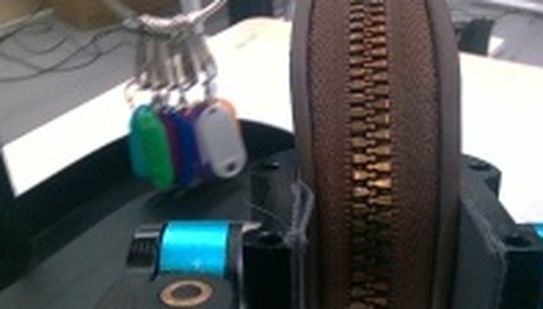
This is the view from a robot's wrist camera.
- nearer item, the surface at x=199, y=81 vs the surface at x=519, y=282: surface at x=519, y=282
- the surface at x=108, y=158 depth estimate (m): 0.371
- the surface at x=329, y=291 distance from lens (m): 0.093
- the surface at x=227, y=216 observed depth (m): 0.354
- the surface at x=296, y=282 camera distance (m): 0.080
- distance from camera to the surface at x=48, y=84 (m): 2.091
- straight-line distance the surface at x=296, y=282 to the surface at x=199, y=81 (m): 0.276
